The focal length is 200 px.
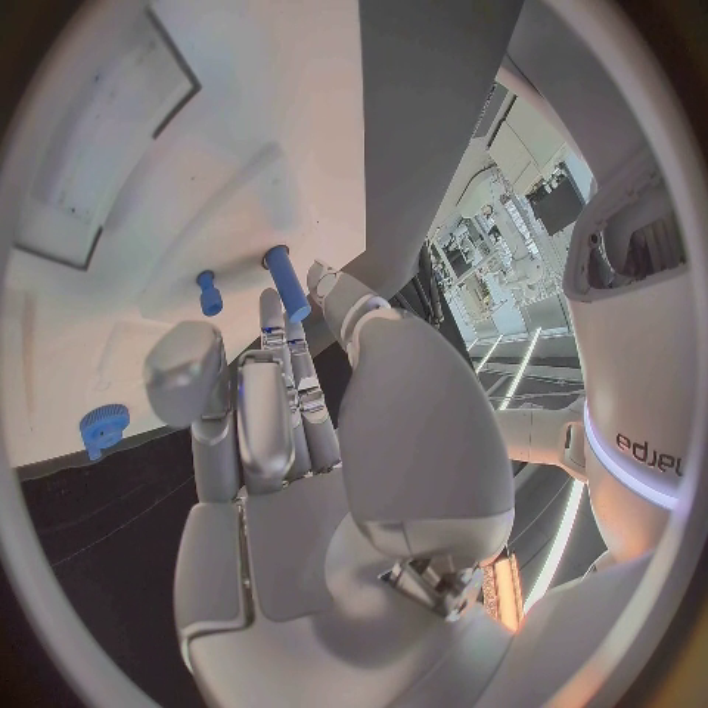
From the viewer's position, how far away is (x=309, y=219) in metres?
0.129

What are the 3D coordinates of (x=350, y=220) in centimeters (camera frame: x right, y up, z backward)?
(0.3, 9.4, -16.2)

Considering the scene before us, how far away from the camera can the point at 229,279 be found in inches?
4.77

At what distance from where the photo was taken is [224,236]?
9.2cm

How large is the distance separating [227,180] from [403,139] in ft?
0.400

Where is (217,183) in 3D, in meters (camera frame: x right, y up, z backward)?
(-0.058, 0.061, -0.066)

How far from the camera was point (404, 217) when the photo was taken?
0.727ft

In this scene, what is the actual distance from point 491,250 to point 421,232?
3.337 m

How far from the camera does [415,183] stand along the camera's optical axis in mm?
169

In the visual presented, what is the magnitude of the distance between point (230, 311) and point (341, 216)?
114 millimetres

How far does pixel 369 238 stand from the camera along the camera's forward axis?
0.696ft

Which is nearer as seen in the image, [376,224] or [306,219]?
[306,219]

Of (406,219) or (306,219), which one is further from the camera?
(406,219)

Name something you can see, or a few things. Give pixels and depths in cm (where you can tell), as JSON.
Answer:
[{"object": "blue peg", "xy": [288, 285], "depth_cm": 12.4}, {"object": "board", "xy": [118, 133]}, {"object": "gear", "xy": [105, 428]}]

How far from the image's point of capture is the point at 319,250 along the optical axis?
0.170 m

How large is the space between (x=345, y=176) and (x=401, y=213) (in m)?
0.119

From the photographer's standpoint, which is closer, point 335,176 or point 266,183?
point 266,183

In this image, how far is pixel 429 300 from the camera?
623mm
